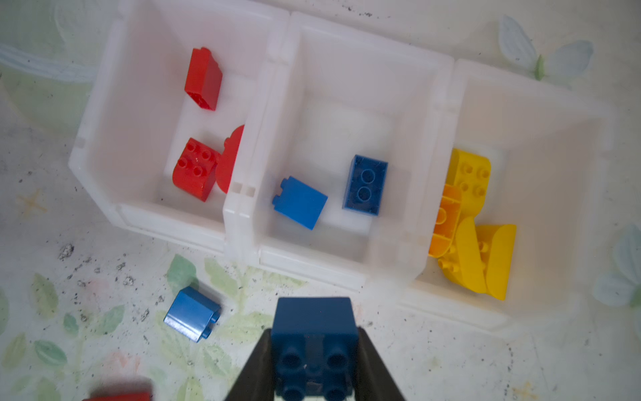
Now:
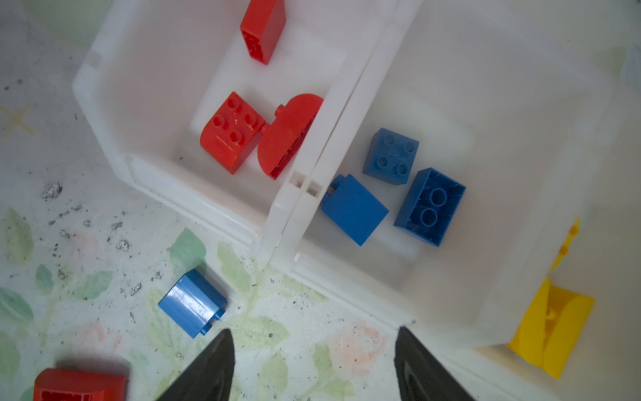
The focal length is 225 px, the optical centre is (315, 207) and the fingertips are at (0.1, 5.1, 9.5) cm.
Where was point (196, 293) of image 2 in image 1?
[192, 305]
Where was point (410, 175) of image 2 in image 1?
[347, 165]
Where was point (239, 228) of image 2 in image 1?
[215, 240]
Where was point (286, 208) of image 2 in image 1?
[234, 211]
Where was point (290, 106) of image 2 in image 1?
[233, 136]
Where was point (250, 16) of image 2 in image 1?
[190, 80]
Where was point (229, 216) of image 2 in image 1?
[205, 233]
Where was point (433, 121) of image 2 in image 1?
[357, 118]
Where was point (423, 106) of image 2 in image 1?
[346, 109]
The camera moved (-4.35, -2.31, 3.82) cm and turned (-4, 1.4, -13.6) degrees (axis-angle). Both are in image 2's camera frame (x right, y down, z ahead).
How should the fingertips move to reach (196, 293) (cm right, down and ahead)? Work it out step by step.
Same point in image 1: (192, 305)
Lens distortion: small, but non-square pixels can throw off triangulation
Estimated depth ~ 18.1 cm
Right of the camera ~ -9.6 cm
Down from the camera ~ 6.5 cm
From the fingertips = (right, down, depth) - fingertips = (-9.6, 6.5, 18.1) - (0.1, 5.1, 9.5) = (-9.7, 1.4, 8.6) cm
Between the fingers? no
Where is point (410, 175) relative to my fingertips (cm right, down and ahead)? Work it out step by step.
Same point in image 1: (347, 165)
Lens distortion: small
Without the rotation = (347, 165) rotated by (4, -1.4, 13.6) degrees = (353, 157)
Shift in x = 353 - 410 = -57 px
Pixels from centre = 353 - 315 = 38 px
Depth = (focal length * move right - pixels from centre * move ahead) / shift = (225 * (-4.35) - 38 * 3.82) / (-57) = (-978.75 - 145.16) / (-57) = -1123.91 / (-57) = 19.7 cm
Right of the camera ~ 8.4 cm
Down from the camera ~ -2.6 cm
From the fingertips = (right, down, depth) - fingertips = (8.4, -2.6, 19.7) - (0.1, 5.1, 9.5) = (8.3, -7.7, 10.2) cm
Between the fingers? no
